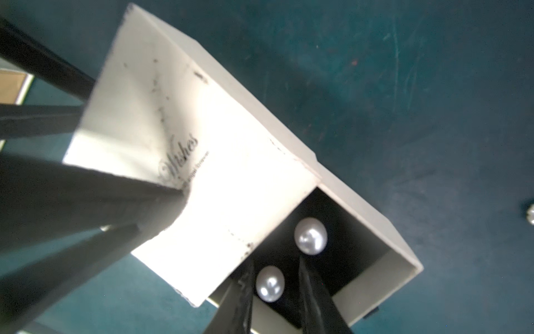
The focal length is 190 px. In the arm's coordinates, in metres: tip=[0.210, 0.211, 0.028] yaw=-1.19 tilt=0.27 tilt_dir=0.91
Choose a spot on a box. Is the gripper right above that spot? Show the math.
Box: at (254, 177)
Going straight down, the gripper lands at: (269, 271)
Offset right in the picture ≈ -0.004 m
Offset up in the picture ≈ 0.050 m
Picture right, in the arm's axes = (cos(yaw), sin(yaw)) = (cos(-1.19), sin(-1.19)) = (0.372, -0.928)
Picture up, in the arm's axes = (-sin(yaw), cos(yaw)) = (0.928, 0.372)
Move = offset right * picture right + offset up * picture up = -0.004 * (0.372, -0.928) + 0.050 * (0.928, 0.372) = (0.045, 0.022) m
Goal = tip + move = (0.210, 0.211) + (0.045, 0.022) = (0.255, 0.233) m
Length of the move = sqrt(0.045^2 + 0.022^2) = 0.050 m
Lined up (within 0.02 m)? 0.050 >= 0.02, so no
